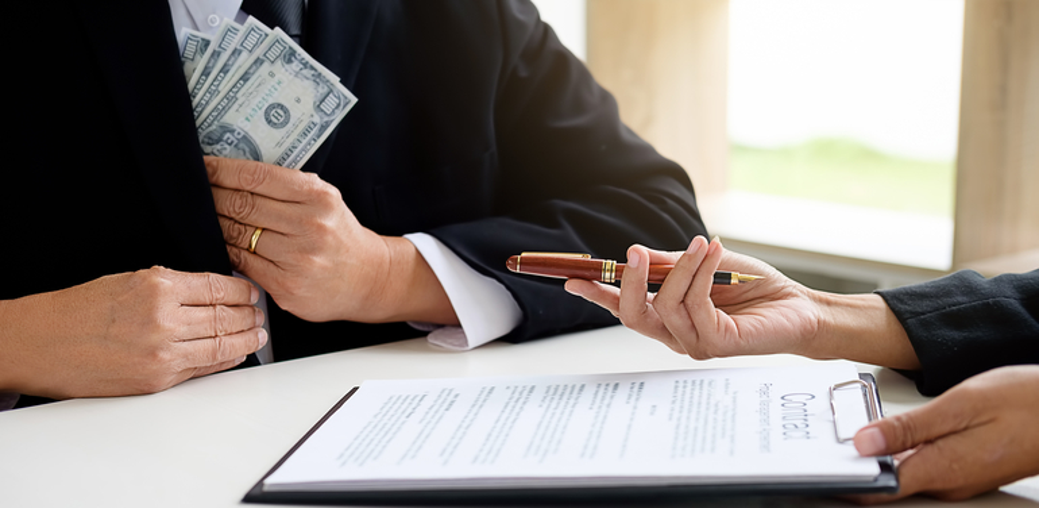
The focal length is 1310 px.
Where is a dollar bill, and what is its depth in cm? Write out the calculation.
Position in the image: (275, 107)
Edges: (203, 146), (335, 76)
Apparent size = √((335 - 203)² + (146 - 76)²) = 149 px
True size ≈ 9.2 cm
Distance = focal length · true size / apparent size = 1310 · 9.2 / 149 = 80.9 cm
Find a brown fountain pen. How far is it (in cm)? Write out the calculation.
Position in the image: (597, 269)
Edges: (505, 264), (761, 277)
Apparent size = √((761 - 505)² + (277 - 264)²) = 256 px
True size ≈ 14.4 cm
Distance = focal length · true size / apparent size = 1310 · 14.4 / 256 = 73.7 cm
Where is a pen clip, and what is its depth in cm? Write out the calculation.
Position in the image: (557, 256)
Edges: (520, 254), (590, 256)
Apparent size = √((590 - 520)² + (256 - 254)²) = 70 px
True size ≈ 3.9 cm
Distance = focal length · true size / apparent size = 1310 · 3.9 / 70 = 73.0 cm
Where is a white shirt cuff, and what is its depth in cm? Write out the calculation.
Position in the image: (466, 299)
Edges: (418, 233), (494, 338)
Apparent size = √((494 - 418)² + (338 - 233)²) = 130 px
True size ≈ 8.3 cm
Distance = focal length · true size / apparent size = 1310 · 8.3 / 130 = 83.6 cm
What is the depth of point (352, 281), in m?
0.813
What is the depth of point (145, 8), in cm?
78.2
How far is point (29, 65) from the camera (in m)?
0.796
